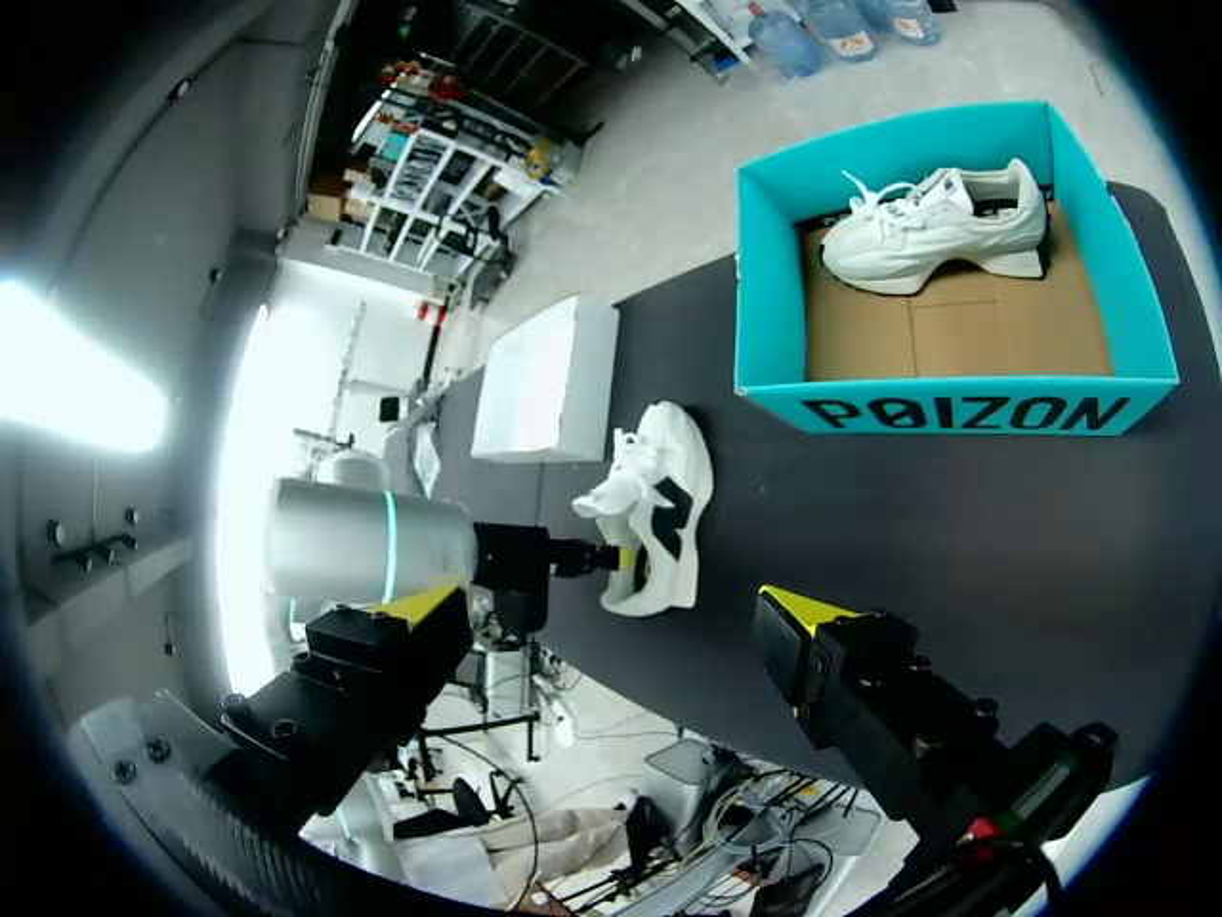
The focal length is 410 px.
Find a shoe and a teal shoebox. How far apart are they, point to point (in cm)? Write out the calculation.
Shoe: at (646, 507), depth ≈ 48.9 cm
Teal shoebox: at (791, 186), depth ≈ 37.4 cm
Offset across the image ≈ 42.1 cm
Depth offset = 48.9 − 37.4 = 11.5 cm
Distance = √(offset across the image² + depth offset²) = √(42.1² + 11.5²) = 43.6 cm
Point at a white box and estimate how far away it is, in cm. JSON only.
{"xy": [545, 396], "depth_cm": 88.9}
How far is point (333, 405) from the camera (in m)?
3.260
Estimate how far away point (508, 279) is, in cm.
341.4
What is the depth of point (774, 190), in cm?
39.0
